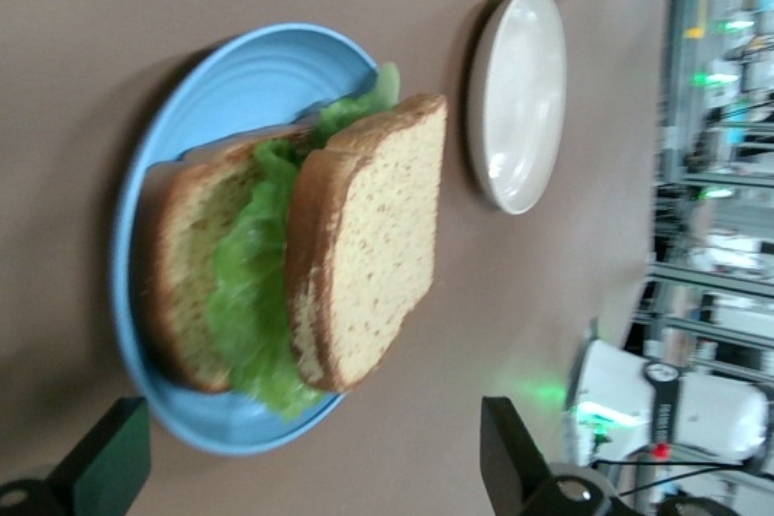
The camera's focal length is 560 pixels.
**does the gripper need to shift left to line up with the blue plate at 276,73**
Yes.

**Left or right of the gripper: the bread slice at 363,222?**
Right.

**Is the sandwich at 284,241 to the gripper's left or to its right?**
Left.

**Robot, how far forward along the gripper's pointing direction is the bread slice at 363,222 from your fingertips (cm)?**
6.2 centimetres.

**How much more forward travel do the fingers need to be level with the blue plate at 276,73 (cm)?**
11.8 centimetres.

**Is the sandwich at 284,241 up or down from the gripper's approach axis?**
Up.

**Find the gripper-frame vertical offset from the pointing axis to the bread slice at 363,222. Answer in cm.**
4.7 centimetres up.

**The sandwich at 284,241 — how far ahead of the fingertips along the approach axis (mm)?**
54 millimetres.

